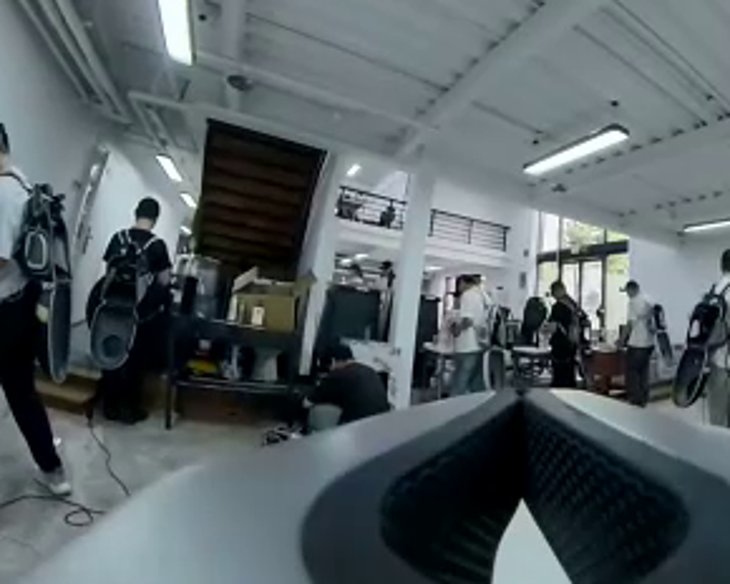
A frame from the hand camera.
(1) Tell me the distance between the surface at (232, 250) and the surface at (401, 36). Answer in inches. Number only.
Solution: 161.6
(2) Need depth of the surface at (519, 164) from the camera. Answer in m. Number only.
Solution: 4.038
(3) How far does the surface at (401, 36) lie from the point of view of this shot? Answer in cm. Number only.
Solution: 230.7
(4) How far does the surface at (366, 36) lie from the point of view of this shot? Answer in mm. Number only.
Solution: 2393
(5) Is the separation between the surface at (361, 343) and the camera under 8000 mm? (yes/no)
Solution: yes
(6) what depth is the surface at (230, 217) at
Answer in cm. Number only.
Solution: 538.8
